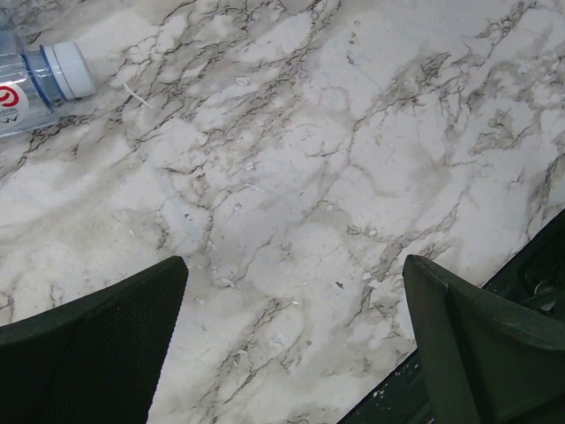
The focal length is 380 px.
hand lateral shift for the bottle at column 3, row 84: 16 cm to the left
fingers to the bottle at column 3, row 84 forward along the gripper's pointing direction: 11 cm
